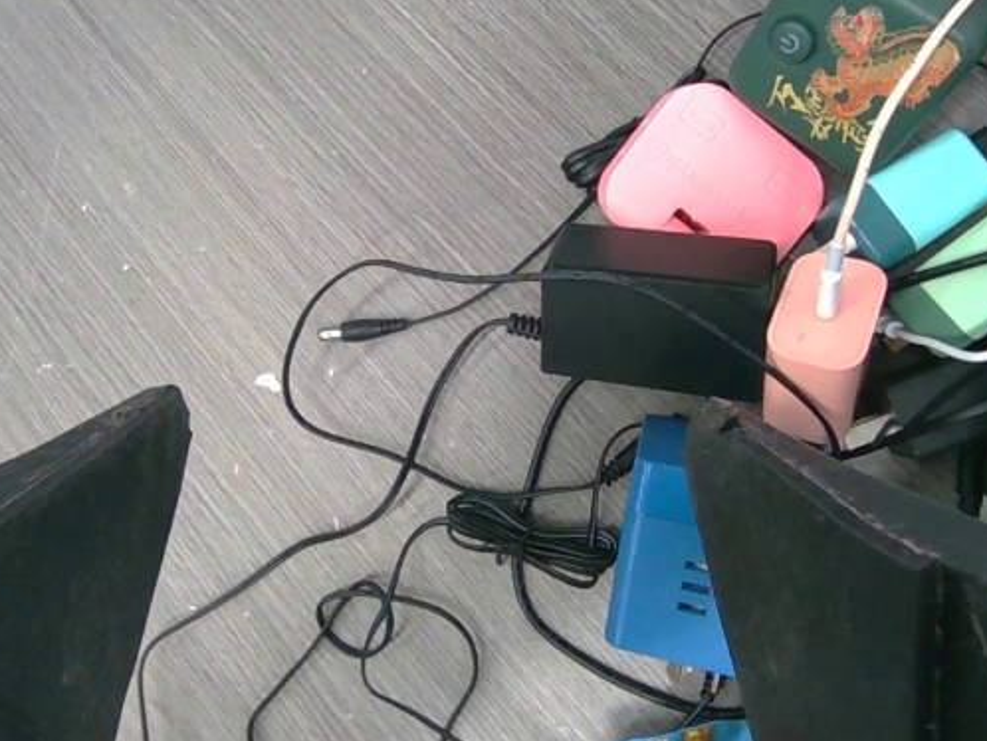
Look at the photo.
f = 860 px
If a grasp were aimed at the exact centre of this view, on which side of the gripper would the blue power strip be, right or left?
Answer:
right
Which way does the blue power strip travel if it's shoved inward, toward the photo's middle, right or left?
Answer:
left
Should someone push the black adapter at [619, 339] leftward, as the camera sees it, to bring it within the gripper's reach?
Answer:
yes
